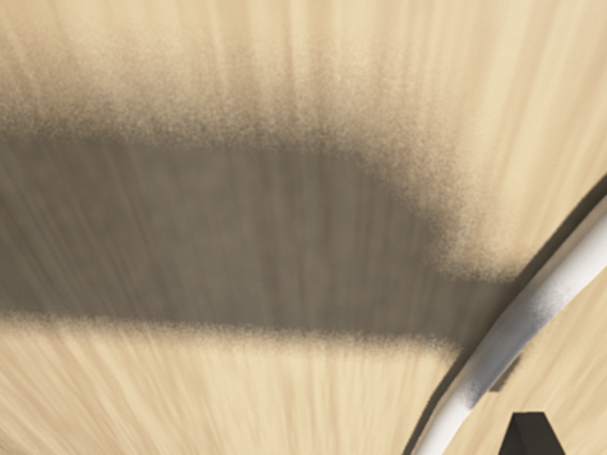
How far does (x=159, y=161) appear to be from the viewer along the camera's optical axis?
0.10m

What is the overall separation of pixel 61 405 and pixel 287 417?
6.3cm

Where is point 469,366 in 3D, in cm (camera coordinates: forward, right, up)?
(13.2, 3.4, -2.9)

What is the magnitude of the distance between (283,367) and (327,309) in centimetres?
2.8

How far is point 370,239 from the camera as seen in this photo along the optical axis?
4.23 inches

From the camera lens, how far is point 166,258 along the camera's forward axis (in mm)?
115

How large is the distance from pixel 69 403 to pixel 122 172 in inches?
3.91

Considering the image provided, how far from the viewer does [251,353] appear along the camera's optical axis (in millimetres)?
142

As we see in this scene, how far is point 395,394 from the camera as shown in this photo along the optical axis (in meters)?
0.15

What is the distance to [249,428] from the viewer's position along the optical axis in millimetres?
177

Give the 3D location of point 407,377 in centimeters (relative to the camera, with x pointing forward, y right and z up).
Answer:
(14.6, 2.4, -3.5)

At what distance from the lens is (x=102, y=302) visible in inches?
5.08

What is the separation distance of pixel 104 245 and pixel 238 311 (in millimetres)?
31

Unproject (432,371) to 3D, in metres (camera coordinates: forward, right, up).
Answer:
(0.143, 0.029, -0.032)

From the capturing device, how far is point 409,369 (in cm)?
14.3

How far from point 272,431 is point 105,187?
10.2cm

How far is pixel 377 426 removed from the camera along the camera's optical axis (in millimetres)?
169
